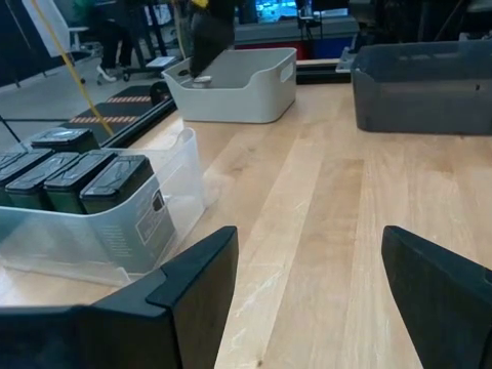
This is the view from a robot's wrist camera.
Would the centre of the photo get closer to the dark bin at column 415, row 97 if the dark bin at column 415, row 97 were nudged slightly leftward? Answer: yes
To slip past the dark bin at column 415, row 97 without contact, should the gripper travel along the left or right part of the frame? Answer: left
